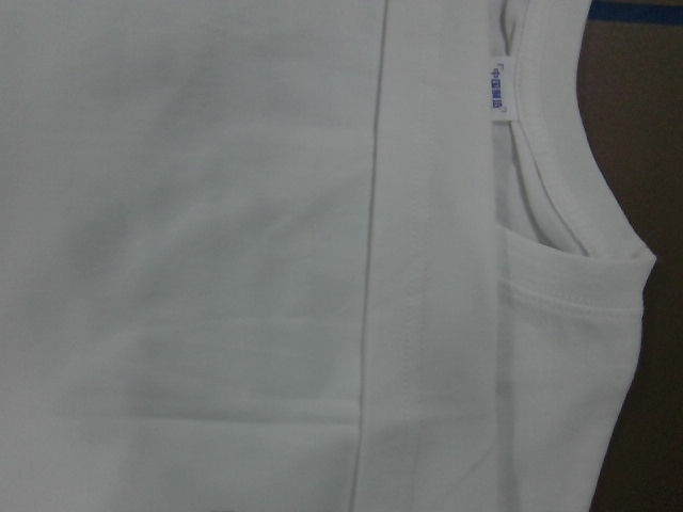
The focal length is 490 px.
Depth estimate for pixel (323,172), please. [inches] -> 8.3 inches.
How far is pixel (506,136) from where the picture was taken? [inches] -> 8.4 inches.
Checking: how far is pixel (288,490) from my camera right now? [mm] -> 193 millimetres.
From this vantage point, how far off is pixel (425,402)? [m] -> 0.198 metres.
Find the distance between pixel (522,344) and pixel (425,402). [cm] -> 4.7 centimetres.
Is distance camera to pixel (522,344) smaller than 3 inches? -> Nope.
